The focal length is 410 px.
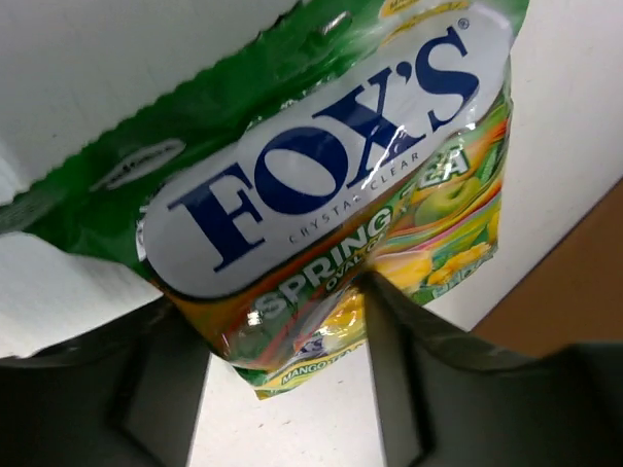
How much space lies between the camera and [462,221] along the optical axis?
5.61 inches

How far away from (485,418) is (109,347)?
6.5cm

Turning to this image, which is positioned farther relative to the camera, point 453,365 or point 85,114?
point 85,114

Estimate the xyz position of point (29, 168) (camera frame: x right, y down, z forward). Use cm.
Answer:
(-7.1, -1.7, 10.0)

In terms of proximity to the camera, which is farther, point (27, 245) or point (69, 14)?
point (27, 245)

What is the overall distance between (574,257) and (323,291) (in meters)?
0.20

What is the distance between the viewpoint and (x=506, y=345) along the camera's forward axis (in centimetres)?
26.6

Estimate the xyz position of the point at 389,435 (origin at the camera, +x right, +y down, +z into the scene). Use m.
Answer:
(0.020, 0.051, 0.102)

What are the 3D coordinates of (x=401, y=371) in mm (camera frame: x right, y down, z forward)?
(20, 30, 89)

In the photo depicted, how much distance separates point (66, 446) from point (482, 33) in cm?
11.7

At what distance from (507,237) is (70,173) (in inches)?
8.22

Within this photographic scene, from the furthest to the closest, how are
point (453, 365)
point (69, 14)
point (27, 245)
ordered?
point (27, 245) → point (69, 14) → point (453, 365)

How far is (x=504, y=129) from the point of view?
0.12 meters

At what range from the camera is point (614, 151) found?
0.697ft

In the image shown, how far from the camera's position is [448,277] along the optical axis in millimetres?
169

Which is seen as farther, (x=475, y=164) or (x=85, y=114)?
(x=475, y=164)

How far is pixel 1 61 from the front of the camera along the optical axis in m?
0.08

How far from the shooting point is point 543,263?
0.26m

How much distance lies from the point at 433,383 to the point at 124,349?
0.06 metres

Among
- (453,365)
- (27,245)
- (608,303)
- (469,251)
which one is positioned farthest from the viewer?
(608,303)

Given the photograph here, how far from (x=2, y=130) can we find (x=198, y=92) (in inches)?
1.81

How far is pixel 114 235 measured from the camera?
9.2 cm

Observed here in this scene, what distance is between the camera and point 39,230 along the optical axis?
10.4 centimetres
